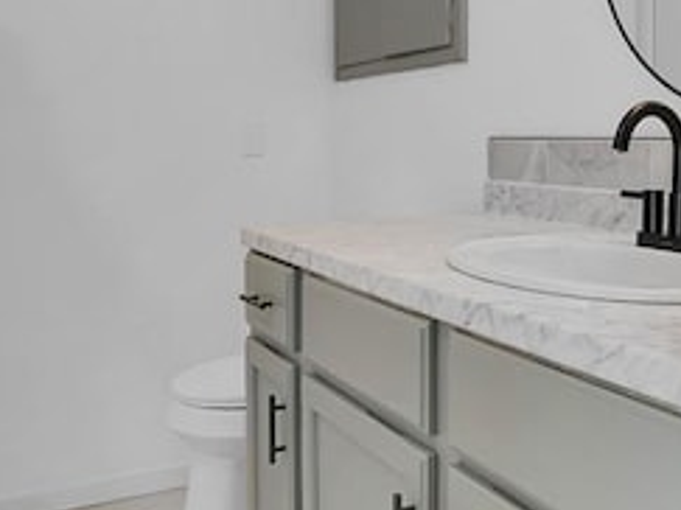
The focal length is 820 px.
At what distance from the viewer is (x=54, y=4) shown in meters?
2.35

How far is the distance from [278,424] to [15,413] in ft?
3.82

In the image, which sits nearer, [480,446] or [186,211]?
[480,446]

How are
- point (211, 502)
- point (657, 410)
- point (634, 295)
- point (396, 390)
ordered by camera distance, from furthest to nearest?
point (211, 502) > point (396, 390) > point (634, 295) > point (657, 410)

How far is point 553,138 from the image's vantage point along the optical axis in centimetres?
175

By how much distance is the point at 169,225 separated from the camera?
102 inches

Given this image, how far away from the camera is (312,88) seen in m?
2.73

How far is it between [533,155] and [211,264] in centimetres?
122

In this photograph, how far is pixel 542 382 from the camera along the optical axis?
89cm

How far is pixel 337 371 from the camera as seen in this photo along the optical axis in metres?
1.36

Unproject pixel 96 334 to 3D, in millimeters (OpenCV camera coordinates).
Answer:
(-722, 227, 2542)

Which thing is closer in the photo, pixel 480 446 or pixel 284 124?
pixel 480 446

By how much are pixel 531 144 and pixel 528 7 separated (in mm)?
321

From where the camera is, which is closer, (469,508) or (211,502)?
(469,508)

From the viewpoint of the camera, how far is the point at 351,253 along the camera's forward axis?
1.34 m

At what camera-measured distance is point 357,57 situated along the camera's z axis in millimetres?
2545

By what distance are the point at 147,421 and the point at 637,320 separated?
205cm

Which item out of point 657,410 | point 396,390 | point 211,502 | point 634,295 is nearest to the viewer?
point 657,410

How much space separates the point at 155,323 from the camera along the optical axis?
8.56 ft

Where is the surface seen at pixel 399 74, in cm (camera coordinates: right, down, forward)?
(18, -53, 236)

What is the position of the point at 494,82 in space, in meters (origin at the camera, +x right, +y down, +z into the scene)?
(0.38, -0.42, 1.96)

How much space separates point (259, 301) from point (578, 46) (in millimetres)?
857

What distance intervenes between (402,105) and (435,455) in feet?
4.66
